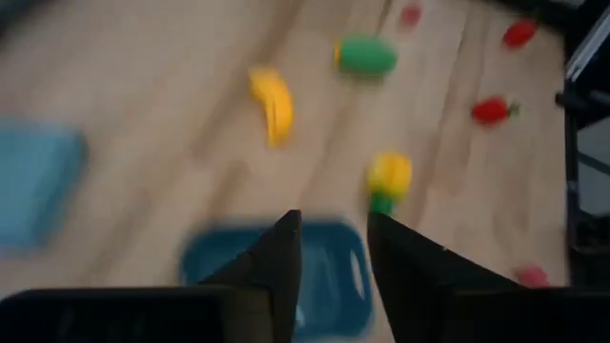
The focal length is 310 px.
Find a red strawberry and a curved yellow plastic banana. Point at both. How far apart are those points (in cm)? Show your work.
Red strawberry: pixel (519, 32), depth ≈ 52.4 cm
Curved yellow plastic banana: pixel (270, 90), depth ≈ 35.9 cm
Difference in the image plane ≈ 43.3 cm
Depth difference = 52.4 - 35.9 = 16.5 cm
Straight-line distance = √(difference in the image plane² + depth difference²) = √(43.3² + 16.5²) = 46.3 cm
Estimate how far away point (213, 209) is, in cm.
31.9
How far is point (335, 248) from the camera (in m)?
0.287
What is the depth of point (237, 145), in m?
0.354
